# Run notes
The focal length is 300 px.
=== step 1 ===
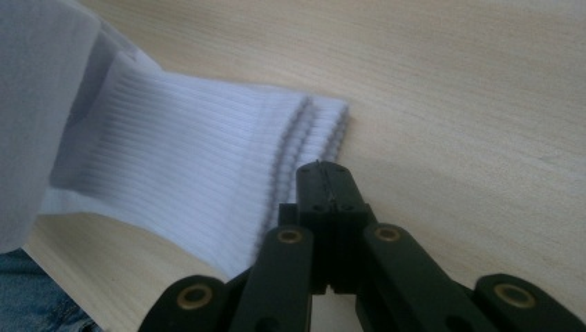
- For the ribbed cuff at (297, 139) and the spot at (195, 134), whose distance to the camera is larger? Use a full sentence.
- Seen from the camera, of the ribbed cuff at (297, 139) and the spot at (195, 134) the further one is the spot at (195, 134).
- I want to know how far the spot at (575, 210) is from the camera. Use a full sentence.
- The spot at (575, 210) appears at a camera distance of 9.3 centimeters.
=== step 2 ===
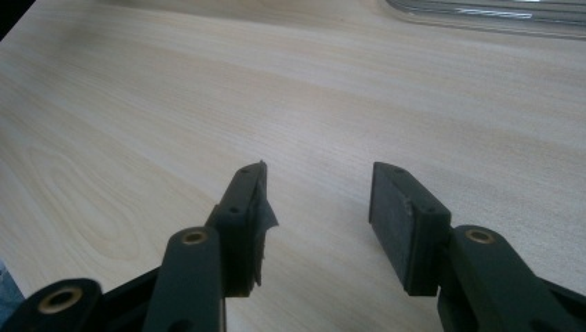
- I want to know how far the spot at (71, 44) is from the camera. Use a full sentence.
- The camera is separated from the spot at (71, 44) by 30.0 centimeters.
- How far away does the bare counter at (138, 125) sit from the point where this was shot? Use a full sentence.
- The depth at the bare counter at (138, 125) is 21.1 centimeters.
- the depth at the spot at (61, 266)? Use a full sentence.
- The z-distance from the camera to the spot at (61, 266) is 18.7 centimeters.
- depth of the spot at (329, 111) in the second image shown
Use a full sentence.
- Along the camera's viewing axis, the spot at (329, 111) in the second image shown is 15.8 centimeters out.
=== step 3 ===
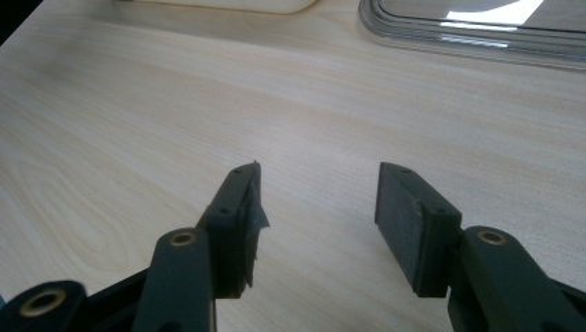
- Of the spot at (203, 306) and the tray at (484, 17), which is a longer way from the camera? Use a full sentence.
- Checking the spot at (203, 306) against the tray at (484, 17), the farther from the camera turns out to be the tray at (484, 17).
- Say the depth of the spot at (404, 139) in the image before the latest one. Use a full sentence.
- As far as I can tell, the spot at (404, 139) in the image before the latest one is 13.7 centimeters from the camera.
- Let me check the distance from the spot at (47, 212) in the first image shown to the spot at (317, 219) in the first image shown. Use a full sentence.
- As the crow flies, the spot at (47, 212) in the first image shown to the spot at (317, 219) in the first image shown is 16.6 centimeters.
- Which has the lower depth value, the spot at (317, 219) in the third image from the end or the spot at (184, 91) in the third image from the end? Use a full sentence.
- Comparing how far the spot at (317, 219) in the third image from the end and the spot at (184, 91) in the third image from the end are from the camera, the nearer is the spot at (317, 219) in the third image from the end.
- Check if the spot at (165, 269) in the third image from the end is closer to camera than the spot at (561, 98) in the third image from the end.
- no
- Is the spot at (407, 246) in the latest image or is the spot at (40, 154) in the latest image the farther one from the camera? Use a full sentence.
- Of the spot at (407, 246) in the latest image and the spot at (40, 154) in the latest image, the one with the larger depth is the spot at (40, 154) in the latest image.
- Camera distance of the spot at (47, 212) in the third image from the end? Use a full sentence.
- The spot at (47, 212) in the third image from the end has a depth from the camera of 16.3 centimeters.
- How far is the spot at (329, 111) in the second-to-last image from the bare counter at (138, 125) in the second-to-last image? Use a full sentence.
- A straight line from the spot at (329, 111) in the second-to-last image to the bare counter at (138, 125) in the second-to-last image would be 13.9 centimeters long.
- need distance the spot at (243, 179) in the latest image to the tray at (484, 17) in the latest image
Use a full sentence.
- The vector from the spot at (243, 179) in the latest image to the tray at (484, 17) in the latest image has a length of 15.6 centimeters.
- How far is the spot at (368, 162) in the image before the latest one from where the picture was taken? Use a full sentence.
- The range from the camera to the spot at (368, 162) in the image before the latest one is 13.9 centimeters.
